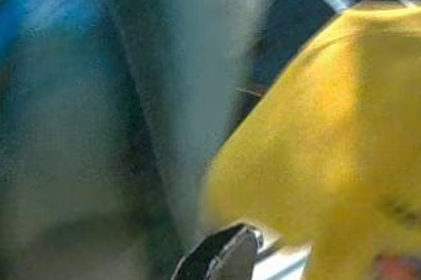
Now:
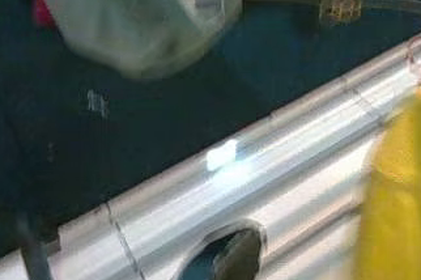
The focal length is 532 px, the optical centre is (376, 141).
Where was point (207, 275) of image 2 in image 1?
on the gripper
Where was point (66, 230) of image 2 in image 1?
out of view
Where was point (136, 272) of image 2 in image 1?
out of view
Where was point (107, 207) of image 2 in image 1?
out of view
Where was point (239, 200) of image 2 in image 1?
out of view
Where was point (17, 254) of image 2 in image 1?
out of view
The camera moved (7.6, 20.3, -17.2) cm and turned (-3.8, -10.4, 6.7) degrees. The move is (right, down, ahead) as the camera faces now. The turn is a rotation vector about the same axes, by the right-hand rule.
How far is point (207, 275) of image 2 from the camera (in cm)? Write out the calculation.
In image 1: it moves with the camera, so can't triangulate
Estimated depth ≈ 8.7 cm
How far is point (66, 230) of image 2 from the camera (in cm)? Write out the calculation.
In image 1: out of view, so can't triangulate
Estimated depth ≈ 97.5 cm
